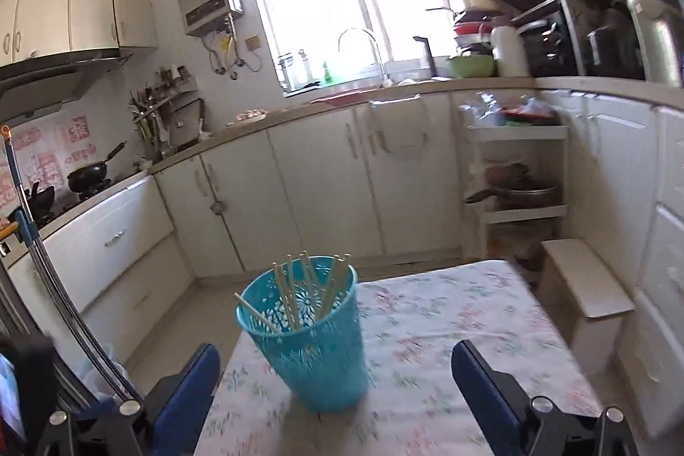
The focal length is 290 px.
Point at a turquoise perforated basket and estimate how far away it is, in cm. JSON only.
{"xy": [310, 334], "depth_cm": 24.9}
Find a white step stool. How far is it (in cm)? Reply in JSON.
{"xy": [584, 289], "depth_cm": 55.5}
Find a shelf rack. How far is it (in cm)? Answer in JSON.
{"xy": [518, 174], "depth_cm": 86.2}
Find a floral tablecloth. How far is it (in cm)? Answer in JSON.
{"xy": [408, 447], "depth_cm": 26.4}
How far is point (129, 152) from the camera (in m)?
1.577
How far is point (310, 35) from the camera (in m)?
1.286
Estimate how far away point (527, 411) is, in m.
0.063
